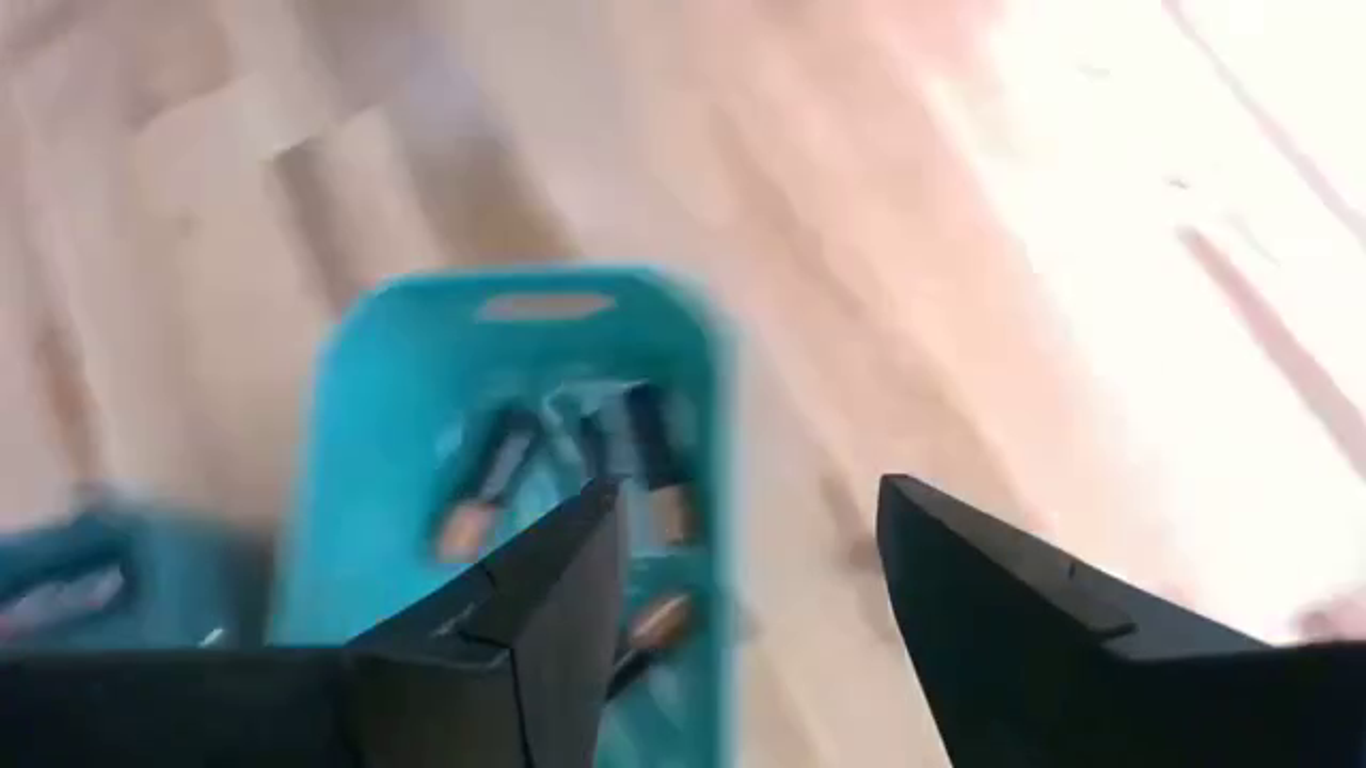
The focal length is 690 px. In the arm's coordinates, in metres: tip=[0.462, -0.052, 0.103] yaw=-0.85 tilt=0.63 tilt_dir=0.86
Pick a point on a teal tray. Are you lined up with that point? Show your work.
Teal tray: pixel (453, 342)
Spot straight below the gripper: (765, 540)
Gap right in the image ~ -0.087 m
Gap up in the image ~ 0.052 m
Image right, in the arm's axes = (cos(yaw), sin(yaw)) = (cos(-0.85), sin(-0.85)) = (0.660, -0.751)
Image up, in the arm's axes = (-sin(yaw), cos(yaw)) = (0.751, 0.660)
Move = gap right * image right + gap up * image up = -0.087 * (0.660, -0.751) + 0.052 * (0.751, 0.660) = (-0.018, 0.100) m
New position = tip + move = (0.462, -0.052) + (-0.018, 0.100) = (0.444, 0.048) m
Distance to move = sqrt((-0.018)**2 + 0.100**2) = 0.102 m
Lined up (within 0.02 m)? 0.102 >= 0.02, so no
